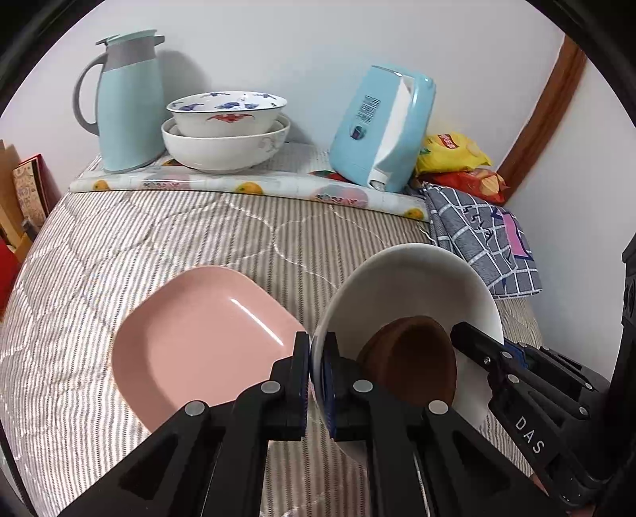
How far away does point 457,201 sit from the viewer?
1.081ft

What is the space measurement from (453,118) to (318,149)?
12.57 inches

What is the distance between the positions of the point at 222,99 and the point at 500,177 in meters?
0.546

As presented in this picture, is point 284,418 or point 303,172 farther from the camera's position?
point 303,172

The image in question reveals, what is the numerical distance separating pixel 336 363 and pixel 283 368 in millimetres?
21

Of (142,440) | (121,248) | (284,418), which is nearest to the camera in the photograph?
(284,418)

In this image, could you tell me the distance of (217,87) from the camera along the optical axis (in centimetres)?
31.5

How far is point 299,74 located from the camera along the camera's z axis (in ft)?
1.053

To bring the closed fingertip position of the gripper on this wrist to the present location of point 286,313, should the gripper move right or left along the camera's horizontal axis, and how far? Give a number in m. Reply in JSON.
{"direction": "left", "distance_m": 0.022}

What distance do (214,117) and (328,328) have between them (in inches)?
10.75

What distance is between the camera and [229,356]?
0.185 m

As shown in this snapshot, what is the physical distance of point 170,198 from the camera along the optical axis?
0.918 feet

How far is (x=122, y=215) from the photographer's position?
0.808 feet

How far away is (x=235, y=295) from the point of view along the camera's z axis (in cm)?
20.1

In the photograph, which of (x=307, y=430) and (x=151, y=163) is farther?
(x=151, y=163)

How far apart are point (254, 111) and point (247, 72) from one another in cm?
17.5

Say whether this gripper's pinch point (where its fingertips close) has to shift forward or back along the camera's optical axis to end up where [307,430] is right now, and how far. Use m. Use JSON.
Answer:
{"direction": "forward", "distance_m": 0.045}

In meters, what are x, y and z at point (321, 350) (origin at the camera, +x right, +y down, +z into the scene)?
(0.003, 0.030, 0.098)

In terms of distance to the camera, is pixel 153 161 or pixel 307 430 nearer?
pixel 307 430

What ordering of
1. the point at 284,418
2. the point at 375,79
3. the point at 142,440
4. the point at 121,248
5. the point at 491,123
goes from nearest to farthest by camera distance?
the point at 284,418
the point at 142,440
the point at 121,248
the point at 375,79
the point at 491,123

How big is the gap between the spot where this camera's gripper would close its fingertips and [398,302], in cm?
5.6

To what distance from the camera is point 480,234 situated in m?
0.329

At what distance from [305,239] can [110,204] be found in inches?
11.56

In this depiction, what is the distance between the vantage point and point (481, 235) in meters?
0.330

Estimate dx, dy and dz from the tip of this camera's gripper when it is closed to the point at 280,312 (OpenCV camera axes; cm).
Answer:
(-2.7, -0.6, 6.2)

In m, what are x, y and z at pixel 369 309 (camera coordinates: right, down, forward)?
(0.031, 0.018, 0.132)

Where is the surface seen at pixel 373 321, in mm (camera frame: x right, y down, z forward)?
(33, 26, 134)
